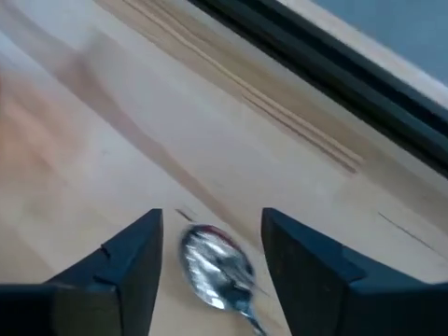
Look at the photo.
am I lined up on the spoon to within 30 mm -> No
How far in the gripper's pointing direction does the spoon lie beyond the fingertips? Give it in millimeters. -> About 36 mm
